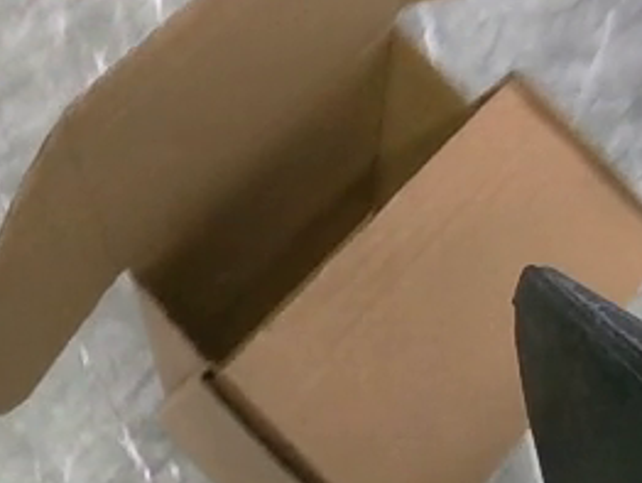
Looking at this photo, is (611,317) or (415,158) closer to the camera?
(611,317)

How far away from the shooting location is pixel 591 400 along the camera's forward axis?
0.12 metres

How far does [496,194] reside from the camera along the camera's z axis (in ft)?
0.79

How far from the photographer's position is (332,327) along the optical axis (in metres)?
0.22

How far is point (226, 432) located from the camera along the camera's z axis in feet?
0.77

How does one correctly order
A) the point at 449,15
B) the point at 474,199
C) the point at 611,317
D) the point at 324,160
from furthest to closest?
the point at 449,15 → the point at 324,160 → the point at 474,199 → the point at 611,317

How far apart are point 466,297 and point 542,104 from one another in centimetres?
5.8

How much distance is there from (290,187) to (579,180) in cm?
7.9

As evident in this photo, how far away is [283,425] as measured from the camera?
0.21 meters

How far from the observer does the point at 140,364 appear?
1.021 ft

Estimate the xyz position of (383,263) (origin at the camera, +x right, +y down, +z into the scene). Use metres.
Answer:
(0.014, 0.005, 0.227)

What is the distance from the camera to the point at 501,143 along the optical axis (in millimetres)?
245

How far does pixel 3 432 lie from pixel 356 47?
0.16m

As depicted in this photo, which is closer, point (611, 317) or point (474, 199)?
point (611, 317)

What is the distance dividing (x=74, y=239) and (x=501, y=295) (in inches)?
4.02

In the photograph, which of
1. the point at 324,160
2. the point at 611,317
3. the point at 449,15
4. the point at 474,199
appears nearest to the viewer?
the point at 611,317

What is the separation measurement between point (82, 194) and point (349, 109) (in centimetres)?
10.2

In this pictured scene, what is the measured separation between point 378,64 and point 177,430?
0.12 metres

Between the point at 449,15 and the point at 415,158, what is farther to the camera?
the point at 449,15

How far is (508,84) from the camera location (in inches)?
9.82

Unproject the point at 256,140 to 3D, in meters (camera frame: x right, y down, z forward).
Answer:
(-0.016, -0.025, 0.237)

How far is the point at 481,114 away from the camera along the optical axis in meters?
0.24

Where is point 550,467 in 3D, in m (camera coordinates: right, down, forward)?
(0.031, 0.031, 0.136)
